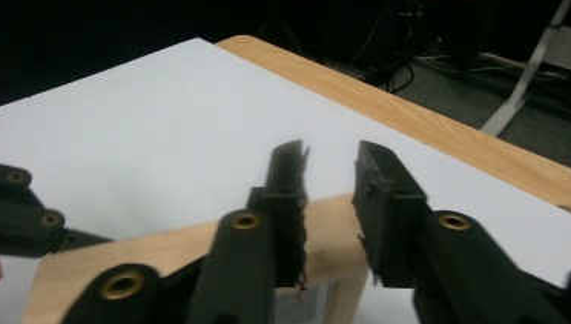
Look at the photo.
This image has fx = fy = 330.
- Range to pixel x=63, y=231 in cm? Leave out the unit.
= 12.9
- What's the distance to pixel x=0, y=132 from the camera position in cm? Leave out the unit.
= 36.1
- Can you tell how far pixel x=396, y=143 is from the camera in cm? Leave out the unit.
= 34.5
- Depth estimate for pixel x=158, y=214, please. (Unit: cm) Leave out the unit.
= 28.4
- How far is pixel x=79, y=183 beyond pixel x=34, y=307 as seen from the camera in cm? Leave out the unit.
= 20.4
